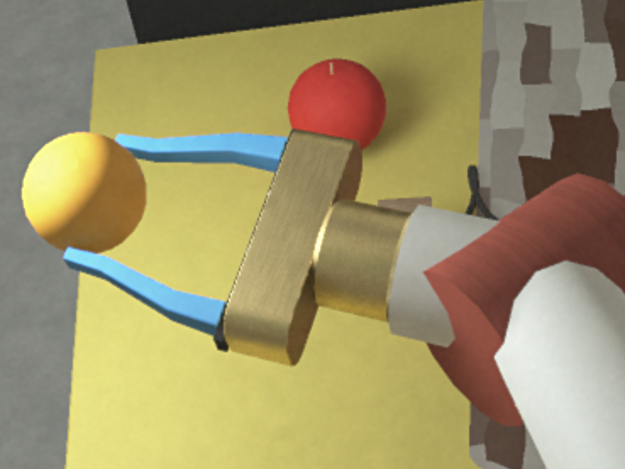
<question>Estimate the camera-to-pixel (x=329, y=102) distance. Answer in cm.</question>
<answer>101.6cm</answer>
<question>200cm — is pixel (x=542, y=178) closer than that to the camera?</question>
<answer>yes</answer>
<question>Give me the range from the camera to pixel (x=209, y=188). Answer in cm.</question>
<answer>106.2cm</answer>
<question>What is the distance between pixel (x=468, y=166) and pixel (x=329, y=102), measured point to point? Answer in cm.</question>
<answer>12.7cm</answer>
